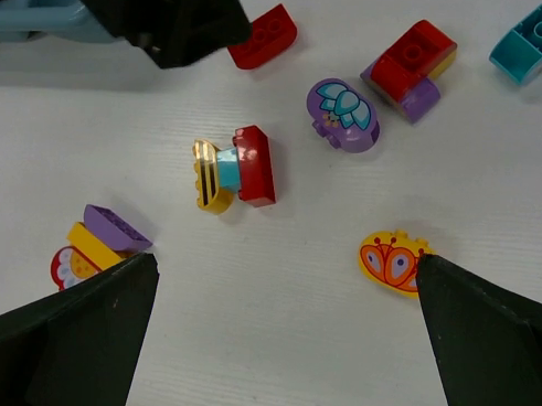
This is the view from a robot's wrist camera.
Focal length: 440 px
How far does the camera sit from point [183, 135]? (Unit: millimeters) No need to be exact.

421 millimetres.

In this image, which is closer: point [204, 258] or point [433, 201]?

Point [433, 201].

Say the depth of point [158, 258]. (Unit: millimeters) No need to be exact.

406 millimetres.

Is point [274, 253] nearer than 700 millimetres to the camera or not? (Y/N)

Y.

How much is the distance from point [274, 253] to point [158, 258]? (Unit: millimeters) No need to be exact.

113 millimetres.

